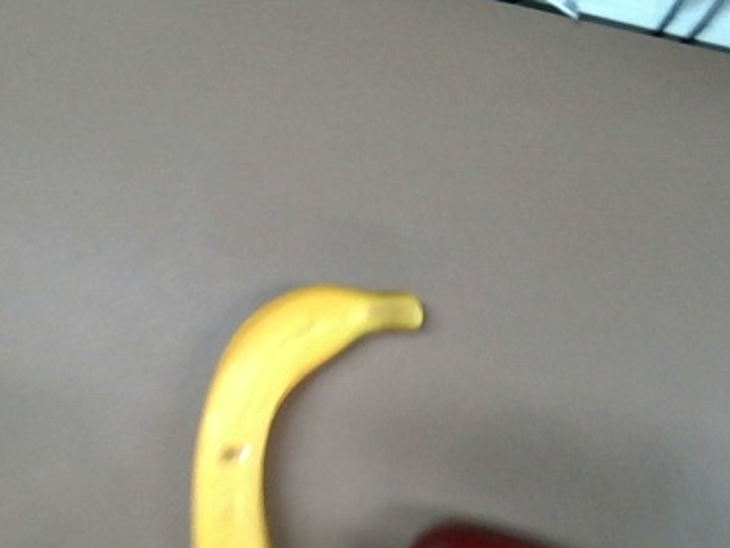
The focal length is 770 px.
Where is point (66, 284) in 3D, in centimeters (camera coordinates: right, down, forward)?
(-15.2, 0.5, 37.8)

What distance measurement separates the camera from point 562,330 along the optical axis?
0.37 m

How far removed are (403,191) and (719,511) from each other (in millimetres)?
208

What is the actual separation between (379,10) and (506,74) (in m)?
0.07

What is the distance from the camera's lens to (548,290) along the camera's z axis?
0.38 meters

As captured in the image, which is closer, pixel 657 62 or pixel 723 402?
pixel 723 402

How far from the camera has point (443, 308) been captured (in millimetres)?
376

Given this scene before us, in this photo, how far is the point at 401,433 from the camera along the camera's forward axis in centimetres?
36.7

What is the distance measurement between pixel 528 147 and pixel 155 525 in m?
0.26

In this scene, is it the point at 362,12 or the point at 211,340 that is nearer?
the point at 211,340

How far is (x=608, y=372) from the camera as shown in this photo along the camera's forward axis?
371mm

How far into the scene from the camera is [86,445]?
0.37m

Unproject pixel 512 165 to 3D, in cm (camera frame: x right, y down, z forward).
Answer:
(7.0, -5.1, 38.6)

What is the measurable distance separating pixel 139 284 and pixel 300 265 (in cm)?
8.1

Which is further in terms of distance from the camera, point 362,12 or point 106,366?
point 362,12

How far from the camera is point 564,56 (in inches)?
15.50

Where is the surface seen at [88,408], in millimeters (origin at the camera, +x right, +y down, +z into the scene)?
(-139, 67, 370)

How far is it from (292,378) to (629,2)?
0.803 ft

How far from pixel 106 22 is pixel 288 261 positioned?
158mm

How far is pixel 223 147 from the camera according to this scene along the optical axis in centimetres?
38.8

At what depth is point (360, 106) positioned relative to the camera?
391mm
